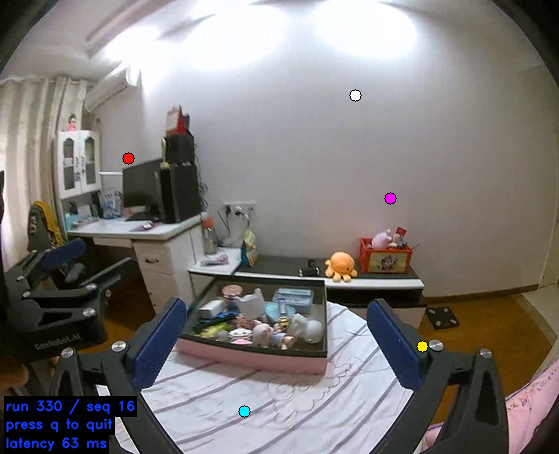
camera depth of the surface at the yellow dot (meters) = 0.07
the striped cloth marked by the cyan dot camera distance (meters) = 0.23
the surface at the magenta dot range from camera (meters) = 1.26
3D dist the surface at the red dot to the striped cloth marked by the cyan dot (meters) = 2.14
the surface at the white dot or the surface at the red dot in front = surface at the white dot
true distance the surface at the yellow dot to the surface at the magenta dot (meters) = 1.41
